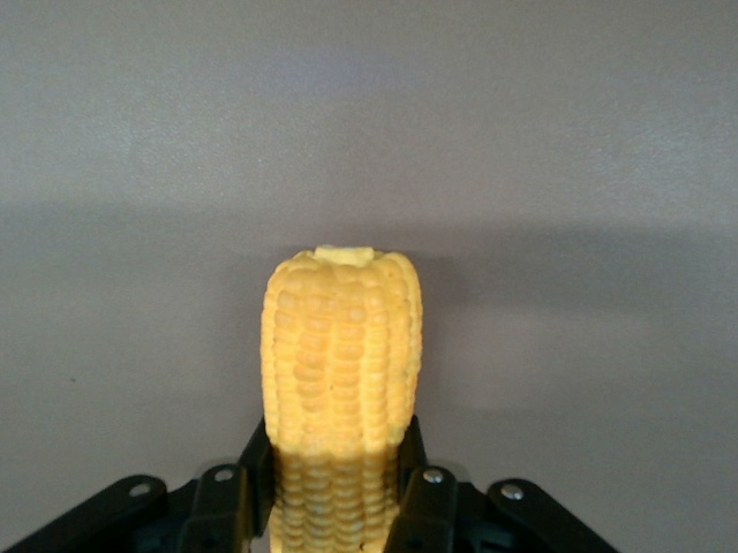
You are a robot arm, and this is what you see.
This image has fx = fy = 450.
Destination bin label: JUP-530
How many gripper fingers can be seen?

two fingers

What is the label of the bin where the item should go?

The item should go in the bin labelled JUP-530.

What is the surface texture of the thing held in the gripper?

bumpy rows of kernels

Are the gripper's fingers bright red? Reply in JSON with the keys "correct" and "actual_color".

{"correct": false, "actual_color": "black"}

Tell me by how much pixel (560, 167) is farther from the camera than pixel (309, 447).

2.6 centimeters

